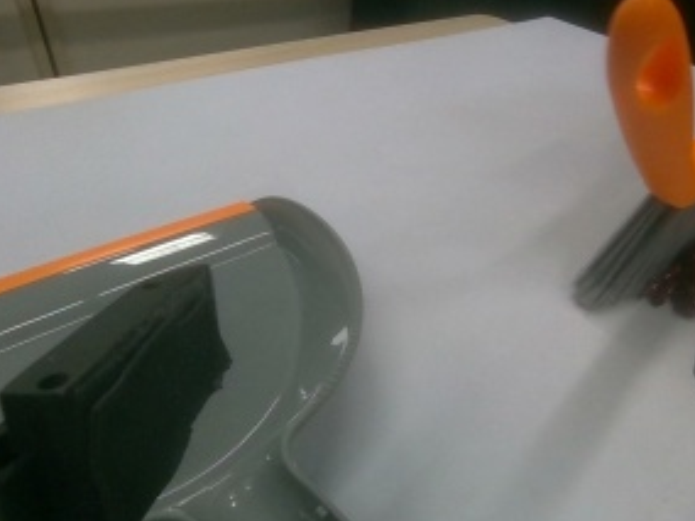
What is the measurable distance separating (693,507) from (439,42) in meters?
0.471

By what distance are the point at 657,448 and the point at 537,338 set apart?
2.36 inches

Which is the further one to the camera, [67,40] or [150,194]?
[67,40]

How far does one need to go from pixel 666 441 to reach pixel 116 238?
9.71 inches

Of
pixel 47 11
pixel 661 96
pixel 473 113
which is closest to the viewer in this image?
pixel 661 96

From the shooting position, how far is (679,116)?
0.495 feet

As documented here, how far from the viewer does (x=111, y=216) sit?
0.273 metres

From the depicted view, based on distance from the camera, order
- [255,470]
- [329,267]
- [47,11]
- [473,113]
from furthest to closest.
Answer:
[47,11], [473,113], [329,267], [255,470]

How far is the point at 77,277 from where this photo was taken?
23.0 cm

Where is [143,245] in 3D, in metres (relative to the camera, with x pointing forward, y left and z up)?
(0.249, 0.090, 0.007)

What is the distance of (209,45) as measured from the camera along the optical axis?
1.541 metres

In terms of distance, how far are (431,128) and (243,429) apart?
0.850 ft

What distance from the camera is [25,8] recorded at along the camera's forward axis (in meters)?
1.254

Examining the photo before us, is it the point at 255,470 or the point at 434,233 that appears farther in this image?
the point at 434,233

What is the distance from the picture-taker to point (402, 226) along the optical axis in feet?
0.906

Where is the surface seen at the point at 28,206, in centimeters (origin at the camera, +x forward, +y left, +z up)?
(27.6, 15.4, 2.7)

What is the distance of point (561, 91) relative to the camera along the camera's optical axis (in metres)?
0.445

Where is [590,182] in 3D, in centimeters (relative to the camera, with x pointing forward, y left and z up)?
(32.2, -15.5, 5.0)

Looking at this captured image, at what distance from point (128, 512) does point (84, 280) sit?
7.13 inches

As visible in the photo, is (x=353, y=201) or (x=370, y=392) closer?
(x=370, y=392)

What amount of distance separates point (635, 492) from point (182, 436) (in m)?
0.154

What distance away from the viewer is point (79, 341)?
0.070m

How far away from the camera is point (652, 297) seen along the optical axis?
0.236m
